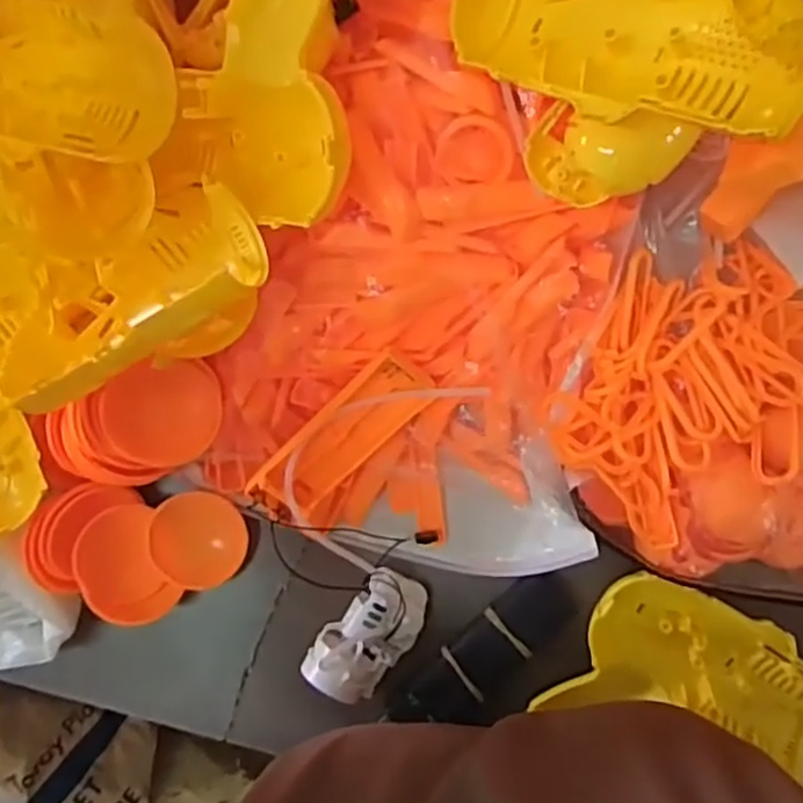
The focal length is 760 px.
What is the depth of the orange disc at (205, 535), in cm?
43.0
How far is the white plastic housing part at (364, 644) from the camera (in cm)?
40.8
